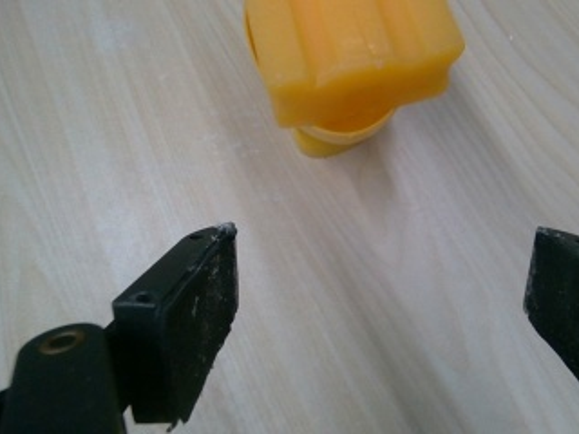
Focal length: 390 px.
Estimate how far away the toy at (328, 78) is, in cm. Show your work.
True size ≈ 6.6 cm
Edges: (263, 78), (447, 78)
Apparent size = 447 - 263 = 184 px
Depth = focal length * true size / apparent size = 390 * 6.6 / 184 = 14.0 cm
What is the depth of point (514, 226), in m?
0.20
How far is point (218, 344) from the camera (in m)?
0.08
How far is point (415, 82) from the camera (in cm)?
14.0
